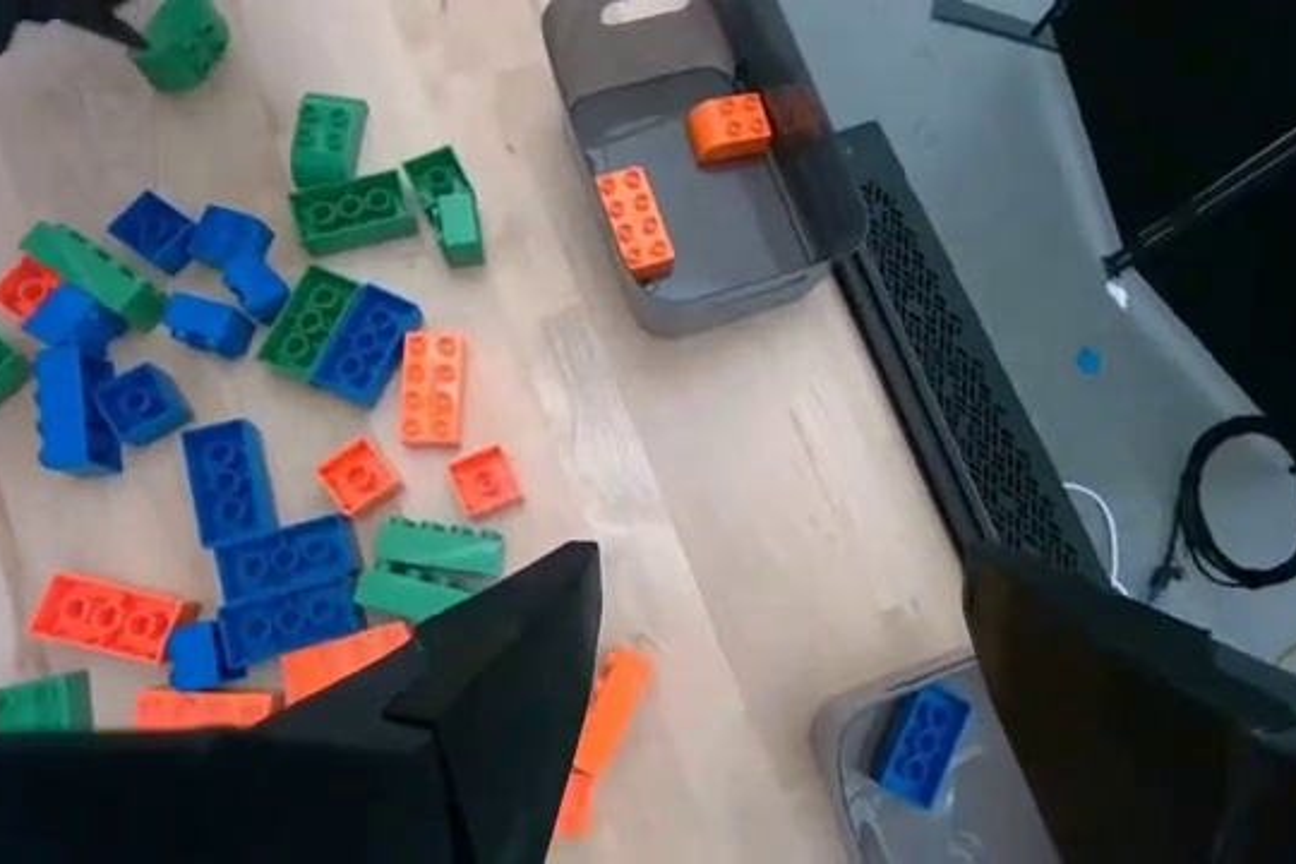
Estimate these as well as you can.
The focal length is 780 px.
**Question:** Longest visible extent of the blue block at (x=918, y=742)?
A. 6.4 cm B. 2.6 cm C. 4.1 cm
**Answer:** A

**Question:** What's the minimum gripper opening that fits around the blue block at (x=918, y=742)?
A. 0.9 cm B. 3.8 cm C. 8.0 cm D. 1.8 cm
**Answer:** B

